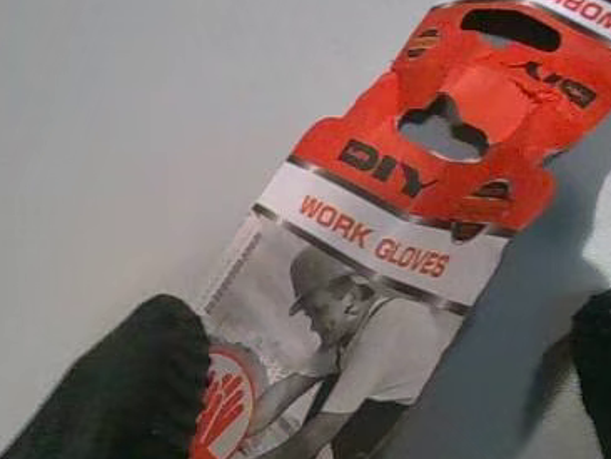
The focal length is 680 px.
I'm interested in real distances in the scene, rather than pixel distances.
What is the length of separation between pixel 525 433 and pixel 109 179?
4.82 inches

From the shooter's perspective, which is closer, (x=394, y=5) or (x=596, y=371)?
(x=596, y=371)

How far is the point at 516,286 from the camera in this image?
108 mm

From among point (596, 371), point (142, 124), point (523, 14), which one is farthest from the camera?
point (142, 124)

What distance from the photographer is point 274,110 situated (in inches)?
6.08

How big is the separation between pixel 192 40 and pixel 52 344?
85mm

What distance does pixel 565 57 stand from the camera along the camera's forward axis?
10.7cm

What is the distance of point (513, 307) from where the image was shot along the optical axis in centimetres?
10.6

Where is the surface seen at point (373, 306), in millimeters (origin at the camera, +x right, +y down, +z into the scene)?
(11, 13, 110)

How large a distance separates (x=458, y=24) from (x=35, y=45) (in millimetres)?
163

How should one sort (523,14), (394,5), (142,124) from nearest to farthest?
(523,14)
(394,5)
(142,124)

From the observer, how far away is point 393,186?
4.51 inches

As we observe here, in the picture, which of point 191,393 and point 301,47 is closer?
point 191,393

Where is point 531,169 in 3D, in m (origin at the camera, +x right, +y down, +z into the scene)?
(0.035, -0.009, 0.103)

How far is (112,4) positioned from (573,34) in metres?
0.153

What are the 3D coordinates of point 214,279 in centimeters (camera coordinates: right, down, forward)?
(-1.7, 1.0, 13.2)

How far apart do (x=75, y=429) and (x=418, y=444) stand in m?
0.056

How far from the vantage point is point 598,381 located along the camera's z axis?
0.090 m

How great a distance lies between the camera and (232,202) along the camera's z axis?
14.9cm

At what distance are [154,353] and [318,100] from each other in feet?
0.258

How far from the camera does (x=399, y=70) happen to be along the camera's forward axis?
123mm

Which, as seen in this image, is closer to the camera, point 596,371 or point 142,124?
point 596,371

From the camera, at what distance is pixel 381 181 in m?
0.116
